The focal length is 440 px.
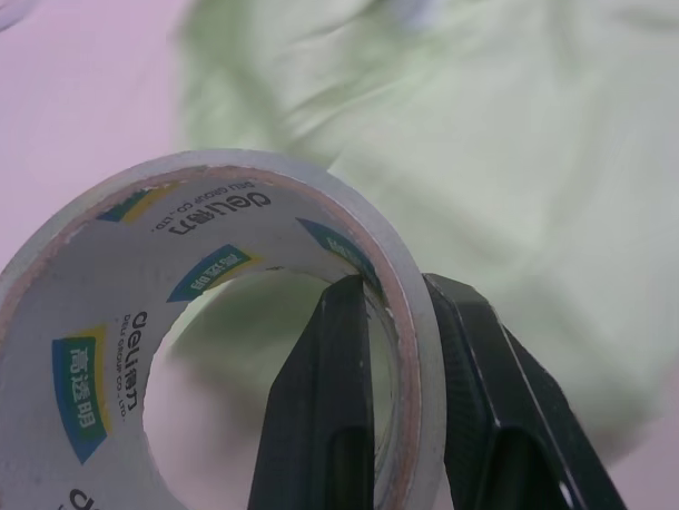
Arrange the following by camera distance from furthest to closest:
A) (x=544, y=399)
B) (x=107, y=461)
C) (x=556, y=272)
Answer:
(x=556, y=272) → (x=107, y=461) → (x=544, y=399)

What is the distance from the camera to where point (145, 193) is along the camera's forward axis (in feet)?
0.260

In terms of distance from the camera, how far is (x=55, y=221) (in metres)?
0.078

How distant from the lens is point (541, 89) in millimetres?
167

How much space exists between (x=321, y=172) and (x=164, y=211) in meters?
0.033

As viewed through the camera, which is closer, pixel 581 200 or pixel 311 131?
pixel 581 200

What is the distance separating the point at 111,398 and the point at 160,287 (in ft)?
0.091

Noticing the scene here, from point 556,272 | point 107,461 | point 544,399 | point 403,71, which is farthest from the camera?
point 403,71

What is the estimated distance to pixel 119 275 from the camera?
0.310 ft

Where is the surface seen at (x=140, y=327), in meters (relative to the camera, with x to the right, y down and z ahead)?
(-0.050, 0.019, 0.111)

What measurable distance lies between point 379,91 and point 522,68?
2.34 inches

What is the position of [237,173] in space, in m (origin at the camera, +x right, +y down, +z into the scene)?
(-0.018, -0.015, 0.079)

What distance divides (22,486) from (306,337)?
55 millimetres

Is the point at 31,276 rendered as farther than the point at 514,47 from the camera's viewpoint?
No

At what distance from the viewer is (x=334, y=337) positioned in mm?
66

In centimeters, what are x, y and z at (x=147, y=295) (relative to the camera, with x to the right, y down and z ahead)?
(-4.7, 1.0, 10.8)

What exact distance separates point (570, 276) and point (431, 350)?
0.087 meters

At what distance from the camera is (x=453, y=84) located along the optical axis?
179 mm

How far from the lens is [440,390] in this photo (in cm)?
6.6

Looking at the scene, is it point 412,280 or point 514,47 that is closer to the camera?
point 412,280

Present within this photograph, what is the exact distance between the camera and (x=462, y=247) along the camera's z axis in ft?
0.504

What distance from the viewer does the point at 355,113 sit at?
19.3 cm
